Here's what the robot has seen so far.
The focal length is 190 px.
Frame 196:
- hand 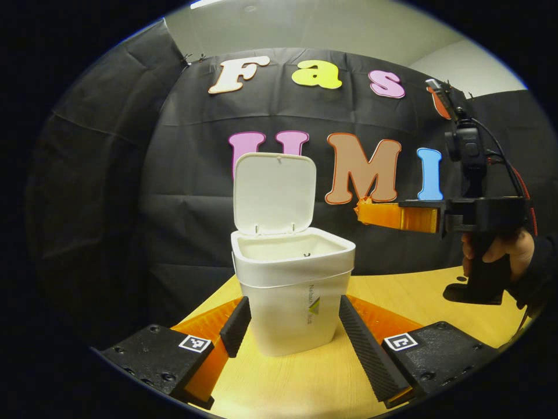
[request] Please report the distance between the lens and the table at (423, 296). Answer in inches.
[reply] 15.1 inches.
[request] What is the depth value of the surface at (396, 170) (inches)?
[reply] 24.2 inches.
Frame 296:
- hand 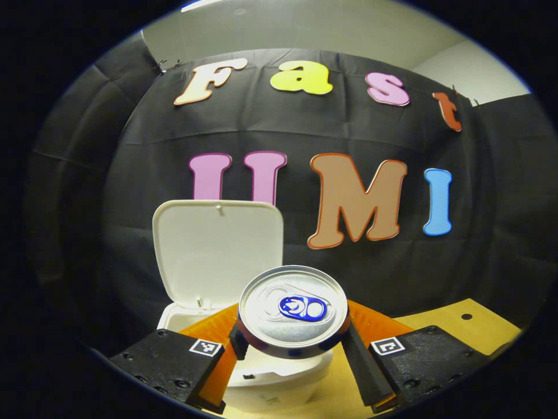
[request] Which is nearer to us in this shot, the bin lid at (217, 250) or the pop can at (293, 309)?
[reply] The pop can.
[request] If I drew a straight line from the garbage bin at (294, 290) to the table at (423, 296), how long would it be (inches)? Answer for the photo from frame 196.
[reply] 19.7 inches.
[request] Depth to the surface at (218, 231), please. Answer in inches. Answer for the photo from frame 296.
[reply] 9.3 inches.
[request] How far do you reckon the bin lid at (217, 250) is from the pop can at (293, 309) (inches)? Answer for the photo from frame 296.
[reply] 6.9 inches.
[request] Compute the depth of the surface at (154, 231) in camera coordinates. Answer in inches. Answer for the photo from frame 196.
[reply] 27.3 inches.
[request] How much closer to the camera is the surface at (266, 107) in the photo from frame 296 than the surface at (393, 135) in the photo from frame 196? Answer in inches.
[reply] 3.1 inches.
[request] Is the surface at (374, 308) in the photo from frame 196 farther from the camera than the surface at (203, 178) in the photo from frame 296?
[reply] No.
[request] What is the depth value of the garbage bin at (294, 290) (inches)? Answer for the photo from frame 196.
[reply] 9.2 inches.
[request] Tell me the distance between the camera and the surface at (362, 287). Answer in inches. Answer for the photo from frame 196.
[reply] 20.7 inches.
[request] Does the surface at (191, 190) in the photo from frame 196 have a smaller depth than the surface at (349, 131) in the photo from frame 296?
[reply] No.
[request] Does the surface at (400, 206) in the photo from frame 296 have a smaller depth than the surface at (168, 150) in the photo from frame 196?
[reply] Yes.
